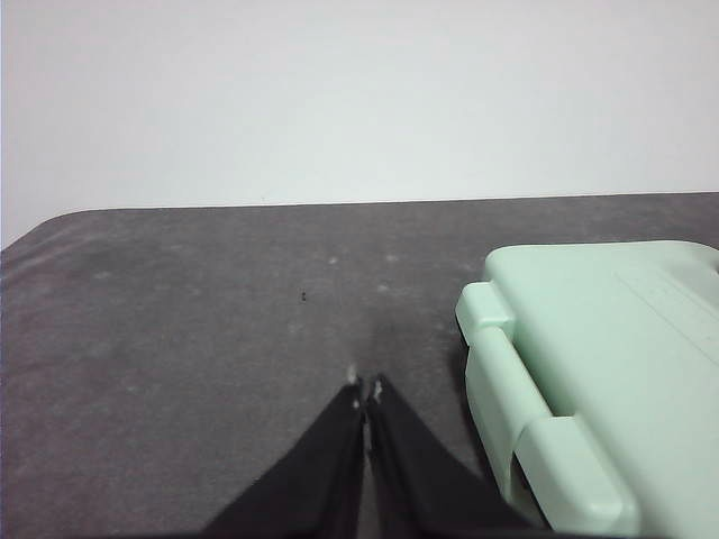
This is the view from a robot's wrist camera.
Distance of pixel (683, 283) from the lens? Somewhere near 30.2 cm.
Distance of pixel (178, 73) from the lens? Somewhere near 64.3 cm.
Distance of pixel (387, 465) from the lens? Somewhere near 9.1 cm.
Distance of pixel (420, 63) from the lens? Somewhere near 66.2 cm.
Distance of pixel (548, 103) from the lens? Somewhere near 69.9 cm.
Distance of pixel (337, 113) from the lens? Somewhere near 68.1 cm.
